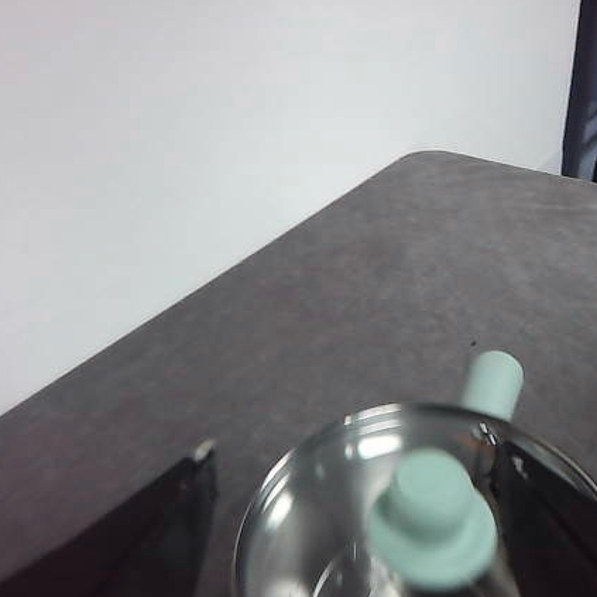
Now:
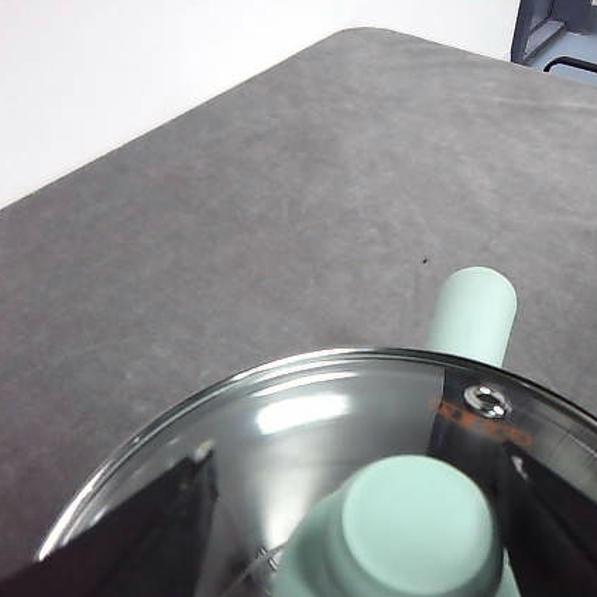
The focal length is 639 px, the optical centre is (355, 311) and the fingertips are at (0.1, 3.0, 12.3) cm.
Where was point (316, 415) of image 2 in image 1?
[388, 448]
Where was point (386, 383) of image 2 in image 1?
[429, 426]
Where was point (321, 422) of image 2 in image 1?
[391, 451]
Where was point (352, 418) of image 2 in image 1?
[409, 446]
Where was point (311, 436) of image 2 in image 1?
[385, 459]
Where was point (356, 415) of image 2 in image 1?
[412, 445]
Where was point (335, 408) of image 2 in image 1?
[399, 443]
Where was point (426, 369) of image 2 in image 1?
[452, 417]
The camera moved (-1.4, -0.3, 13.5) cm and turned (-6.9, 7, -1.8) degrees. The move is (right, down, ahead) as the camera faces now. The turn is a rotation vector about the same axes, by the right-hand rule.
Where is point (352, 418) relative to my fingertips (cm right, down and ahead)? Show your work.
Match in image 1: (409, 446)
Lens distortion: small
With the camera's turn undone = (409, 446) rotated by (6.9, -7, 1.8) degrees = (327, 367)
Parallax in y = 367 - 418 = -51 px
Pixels from centre = 367 - 311 = 56 px
Depth = (focal length * move down - pixels from centre * move ahead) / parallax = (639 * (-0.3) - 56 * 13.5) / (-51) = (-191.7 - 756) / (-51) = -947.7 / (-51) = 18.6 cm
Right of the camera = (x - centre x) * depth / focal length = (352 - 355) * 18.6 / 639 = -0.1 cm
Down from the camera = (y - centre y) * depth / focal length = (418 - 311) * 18.6 / 639 = 3.1 cm
Offset = (right, down, depth) - fingertips = (-0.1, 3.1, 18.6) - (0.1, 3.0, 12.3) = (-0.2, 0.1, 6.3) cm
Between the fingers? no
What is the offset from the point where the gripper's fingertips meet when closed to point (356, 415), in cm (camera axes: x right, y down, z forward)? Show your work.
Match in image 1: (412, 445)
Lens distortion: small
With the camera's turn undone = (412, 445) rotated by (6.9, -7, 1.8) degrees = (330, 366)
Parallax in y = 366 - 415 = -49 px
Pixels from centre = 366 - 311 = 55 px
Depth = (focal length * move down - pixels from centre * move ahead) / parallax = (639 * (-0.3) - 55 * 13.5) / (-49) = (-191.7 - 742.5) / (-49) = -934.2 / (-49) = 19.1 cm
Right of the camera = (x - centre x) * depth / focal length = (356 - 355) * 19.1 / 639 = 0.0 cm
Down from the camera = (y - centre y) * depth / focal length = (415 - 311) * 19.1 / 639 = 3.1 cm
Offset = (right, down, depth) - fingertips = (0.0, 3.1, 19.1) - (0.1, 3.0, 12.3) = (-0.1, 0.1, 6.8) cm
Between the fingers? no
